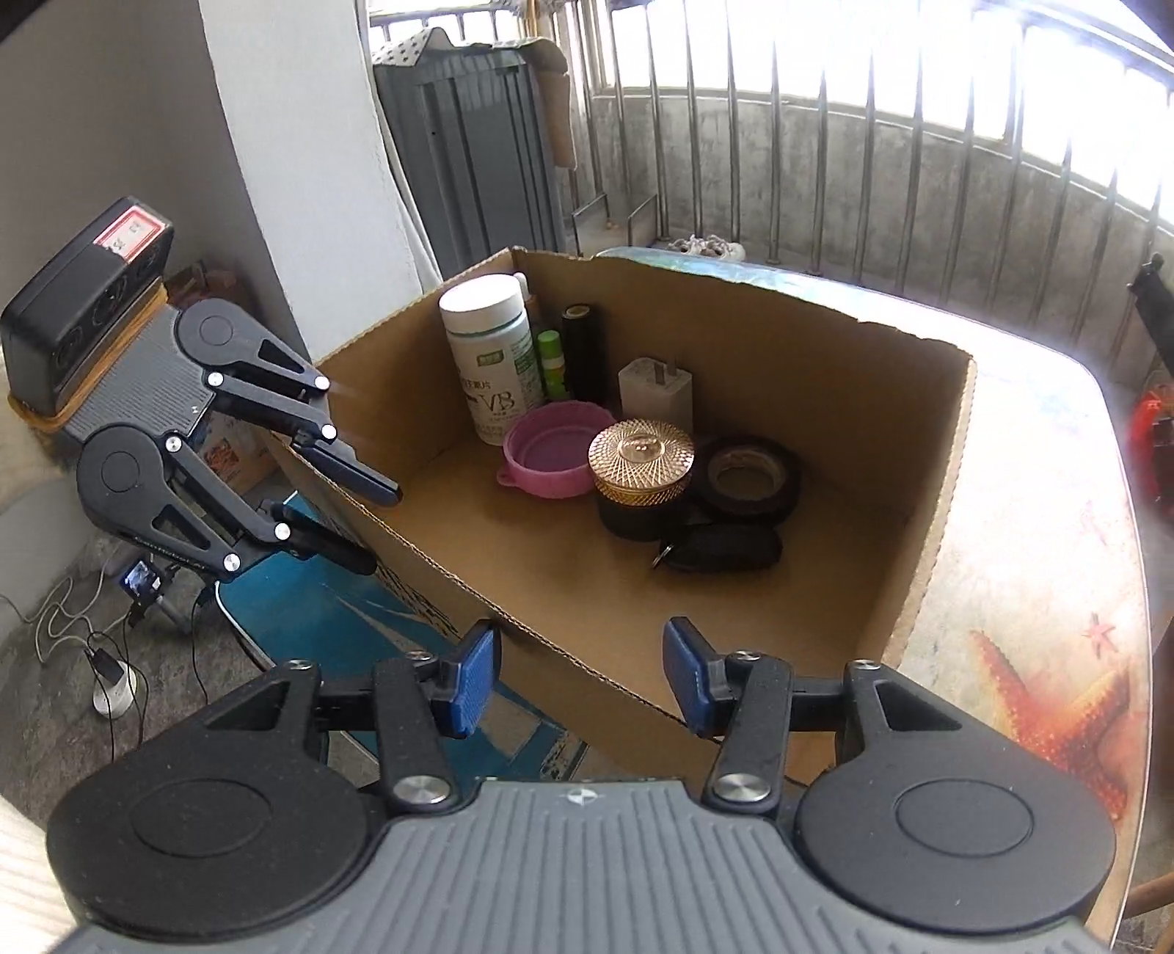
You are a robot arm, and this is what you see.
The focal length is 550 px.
If the black tape roll were picked up and set down at the pink bowl located at (551, 450), it would have traveled across the image to the left.
The translation of the pink bowl located at (551, 450) that puts it where the key fob located at (723, 550) is, in camera coordinates, is 11.3 cm to the right, 7.1 cm down and 9.5 cm back.
Carrying the white bottle to the open cardboard box located at (808, 344) means a horizontal move to the right in the frame.
